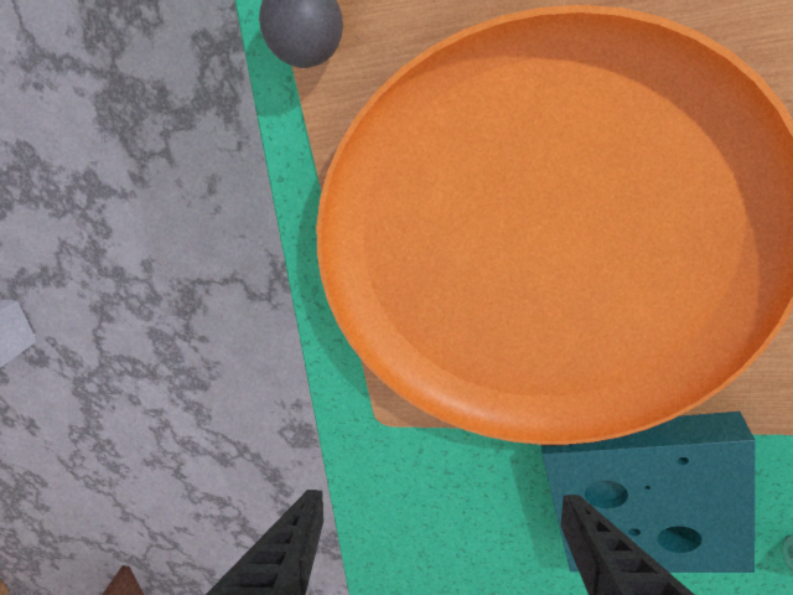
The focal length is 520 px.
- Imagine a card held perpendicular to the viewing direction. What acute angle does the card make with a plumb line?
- 58°.
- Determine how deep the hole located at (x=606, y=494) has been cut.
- 8 mm.
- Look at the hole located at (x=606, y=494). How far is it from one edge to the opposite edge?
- 30 mm.
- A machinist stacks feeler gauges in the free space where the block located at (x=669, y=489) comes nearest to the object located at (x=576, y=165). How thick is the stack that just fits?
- 10 mm.
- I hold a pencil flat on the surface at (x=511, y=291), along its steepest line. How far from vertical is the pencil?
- 90°.
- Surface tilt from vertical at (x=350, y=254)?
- 59°.
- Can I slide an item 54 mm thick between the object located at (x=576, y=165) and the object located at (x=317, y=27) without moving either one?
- No.
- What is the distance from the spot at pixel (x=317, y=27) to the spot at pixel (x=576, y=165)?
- 156 mm.
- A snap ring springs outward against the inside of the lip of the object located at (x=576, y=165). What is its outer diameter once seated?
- 266 mm.
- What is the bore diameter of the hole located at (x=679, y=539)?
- 30 mm.
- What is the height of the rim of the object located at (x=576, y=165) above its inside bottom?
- 23 mm.
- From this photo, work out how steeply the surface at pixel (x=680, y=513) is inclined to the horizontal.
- 0°.
